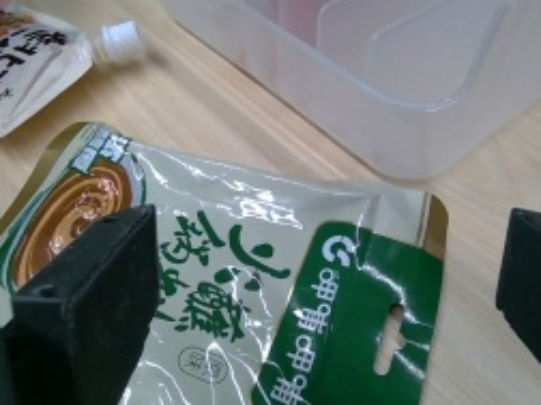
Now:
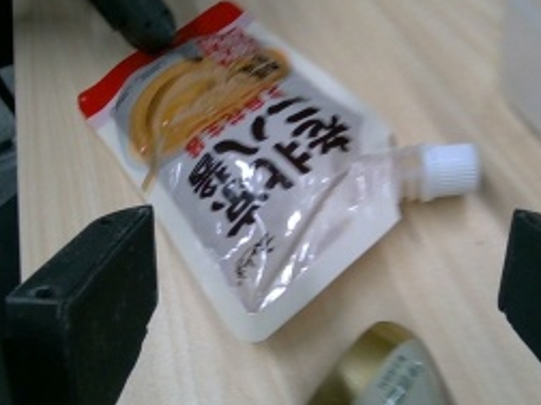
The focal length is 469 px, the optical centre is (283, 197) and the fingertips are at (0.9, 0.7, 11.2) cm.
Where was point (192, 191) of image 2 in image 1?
out of view
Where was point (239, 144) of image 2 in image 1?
out of view
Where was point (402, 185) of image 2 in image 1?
[94, 50]
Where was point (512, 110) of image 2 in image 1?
[176, 23]
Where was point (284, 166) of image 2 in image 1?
[19, 54]
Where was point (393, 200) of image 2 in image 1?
[89, 57]
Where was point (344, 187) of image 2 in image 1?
[59, 58]
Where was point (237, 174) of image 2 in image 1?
out of view
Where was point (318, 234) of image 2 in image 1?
[43, 82]
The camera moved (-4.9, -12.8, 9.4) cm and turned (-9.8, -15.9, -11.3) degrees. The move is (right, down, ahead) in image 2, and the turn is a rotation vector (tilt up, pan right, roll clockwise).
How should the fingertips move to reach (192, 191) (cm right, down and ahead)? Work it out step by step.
Match in image 1: out of view, so can't triangulate
Estimated depth ≈ 16.9 cm
Right of the camera = (x − centre x) × depth / focal length = (192 − 283) × 16.9 / 469 = -3.3 cm
Down from the camera = (y − centre y) × depth / focal length = (191 − 197) × 16.9 / 469 = -0.2 cm
From the fingertips = (right, down, depth) − fingertips = (-3.3, -0.2, 16.9) − (0.9, 0.7, 11.2) = (-4.2, -0.9, 5.7) cm
Between the fingers? no
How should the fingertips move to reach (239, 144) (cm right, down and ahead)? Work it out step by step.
Match in image 1: out of view, so can't triangulate
Estimated depth ≈ 17.1 cm
Right of the camera = (x − centre x) × depth / focal length = (239 − 283) × 17.1 / 469 = -1.6 cm
Down from the camera = (y − centre y) × depth / focal length = (144 − 197) × 17.1 / 469 = -1.9 cm
From the fingertips = (right, down, depth) − fingertips = (-1.6, -1.9, 17.1) − (0.9, 0.7, 11.2) = (-2.5, -2.6, 5.9) cm
Between the fingers? no
